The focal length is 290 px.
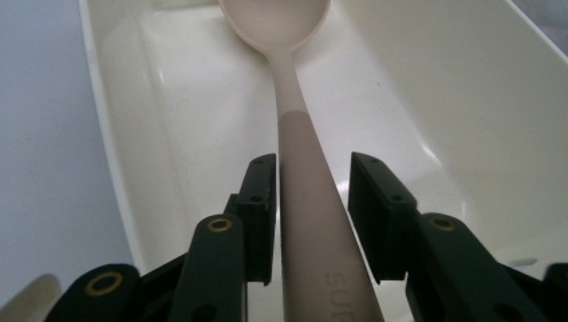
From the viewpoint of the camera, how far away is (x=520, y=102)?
6.43 inches

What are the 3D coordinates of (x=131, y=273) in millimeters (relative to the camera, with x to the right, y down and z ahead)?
(-32, 23, 61)

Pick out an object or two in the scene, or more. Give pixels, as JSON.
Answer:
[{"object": "spoon", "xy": [288, 81]}]

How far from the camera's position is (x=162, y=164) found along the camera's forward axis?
0.572 feet

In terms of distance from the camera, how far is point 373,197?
8.1 centimetres

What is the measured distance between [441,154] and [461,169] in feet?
0.06

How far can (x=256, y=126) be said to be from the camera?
0.666 feet

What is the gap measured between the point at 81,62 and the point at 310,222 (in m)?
0.21

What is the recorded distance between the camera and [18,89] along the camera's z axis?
0.617ft

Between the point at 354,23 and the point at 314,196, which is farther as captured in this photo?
the point at 354,23

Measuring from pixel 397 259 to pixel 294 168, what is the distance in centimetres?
4.3

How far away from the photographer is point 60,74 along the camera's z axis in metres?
0.20

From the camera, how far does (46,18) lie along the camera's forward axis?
0.714 feet

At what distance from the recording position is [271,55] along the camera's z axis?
208 millimetres

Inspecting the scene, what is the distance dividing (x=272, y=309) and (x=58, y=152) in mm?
156

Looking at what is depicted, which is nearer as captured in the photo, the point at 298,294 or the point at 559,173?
the point at 298,294

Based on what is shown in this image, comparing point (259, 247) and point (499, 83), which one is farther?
point (499, 83)

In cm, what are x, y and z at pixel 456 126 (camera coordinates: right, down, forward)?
(12.0, -2.4, 20.1)
